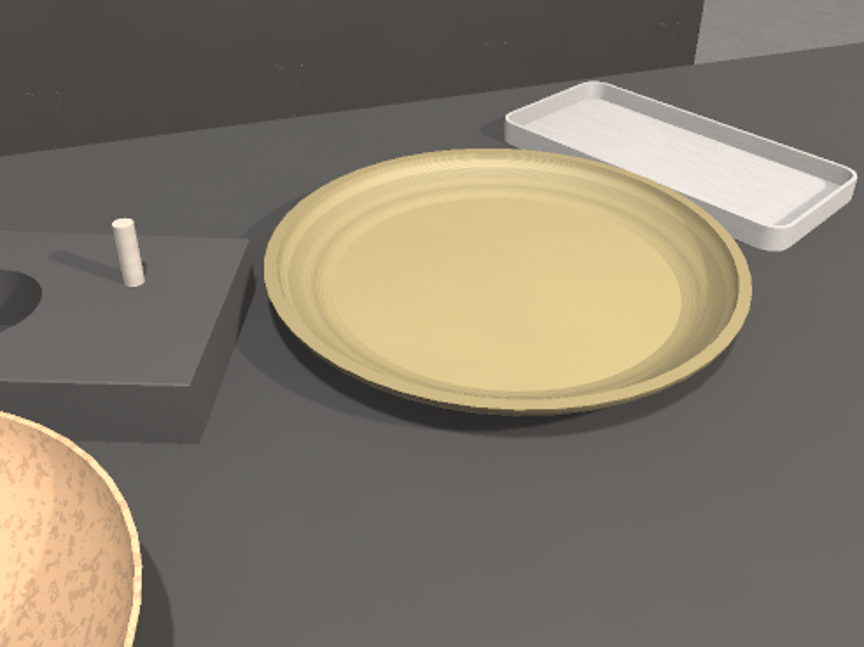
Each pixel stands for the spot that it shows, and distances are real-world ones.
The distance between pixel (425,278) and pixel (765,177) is 6 inches.
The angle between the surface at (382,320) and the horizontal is 0 degrees.
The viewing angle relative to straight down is 54 degrees.
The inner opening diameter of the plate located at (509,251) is 6 inches.
